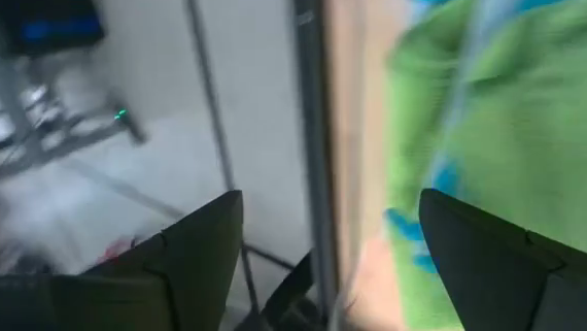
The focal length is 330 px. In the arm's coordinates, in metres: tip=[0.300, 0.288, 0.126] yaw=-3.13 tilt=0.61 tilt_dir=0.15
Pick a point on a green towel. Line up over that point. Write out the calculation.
Green towel: at (526, 114)
Going straight down, the gripper lands at: (400, 142)
Offset right in the picture ≈ 0.046 m
Offset up in the picture ≈ 0.021 m
Picture right, in the arm's axes = (cos(yaw), sin(yaw)) = (cos(-3.13), sin(-3.13)) = (-1.000, -0.012)
Picture up, in the arm's axes = (-sin(yaw), cos(yaw)) = (0.012, -1.000)
Move = offset right × picture right + offset up × picture up = 0.046 × (-1.000, -0.012) + 0.021 × (0.012, -1.000) = (-0.046, -0.022) m
New position = tip + move = (0.300, 0.288) + (-0.046, -0.022) = (0.254, 0.266) m
Length of the move = √((-0.046)² + (-0.022)²) = 0.051 m
Already lined up (within 0.02 m)? 0.051 ≥ 0.02, so no
